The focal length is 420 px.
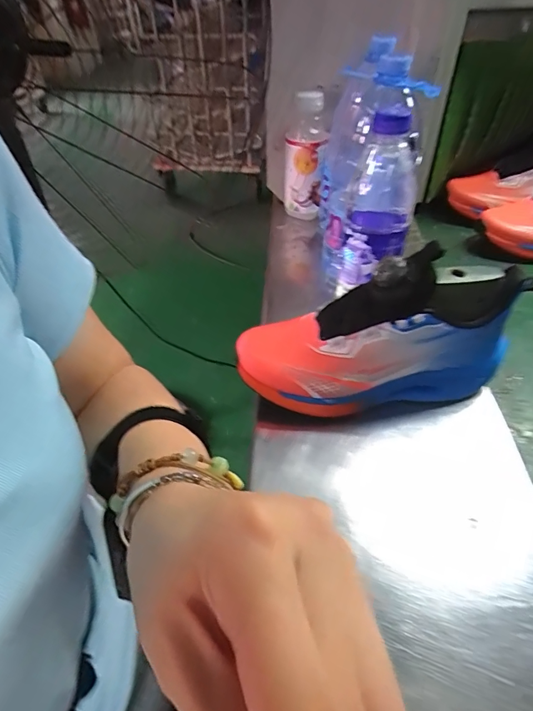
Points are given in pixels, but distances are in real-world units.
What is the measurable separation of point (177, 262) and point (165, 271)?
7.1cm

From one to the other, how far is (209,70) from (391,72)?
65.61 inches

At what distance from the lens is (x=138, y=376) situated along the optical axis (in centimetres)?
31.8

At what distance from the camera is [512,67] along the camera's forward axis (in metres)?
0.62

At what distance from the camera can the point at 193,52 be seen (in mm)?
1764

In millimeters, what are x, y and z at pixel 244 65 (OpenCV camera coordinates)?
(-94, -1213, 1778)

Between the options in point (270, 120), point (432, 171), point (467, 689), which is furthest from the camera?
point (432, 171)

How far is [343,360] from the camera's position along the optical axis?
0.39 meters

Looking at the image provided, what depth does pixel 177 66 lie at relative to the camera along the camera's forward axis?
186.4cm

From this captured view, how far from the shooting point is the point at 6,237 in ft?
0.63

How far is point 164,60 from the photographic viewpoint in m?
1.89

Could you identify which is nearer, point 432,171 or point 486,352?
point 486,352

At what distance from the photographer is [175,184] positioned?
231.8 cm

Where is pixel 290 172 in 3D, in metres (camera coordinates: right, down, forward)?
(0.037, -0.284, 0.660)

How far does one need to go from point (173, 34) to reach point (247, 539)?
221.2 cm

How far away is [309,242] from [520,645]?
0.58m

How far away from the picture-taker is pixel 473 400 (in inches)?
16.73

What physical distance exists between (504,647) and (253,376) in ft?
0.88

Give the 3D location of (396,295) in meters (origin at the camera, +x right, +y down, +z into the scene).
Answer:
(0.111, -0.051, 0.361)

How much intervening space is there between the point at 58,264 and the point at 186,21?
199.0cm

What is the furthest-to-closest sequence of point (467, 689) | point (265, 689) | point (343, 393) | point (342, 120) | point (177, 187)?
point (177, 187), point (342, 120), point (343, 393), point (467, 689), point (265, 689)

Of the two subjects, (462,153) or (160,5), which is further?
(160,5)
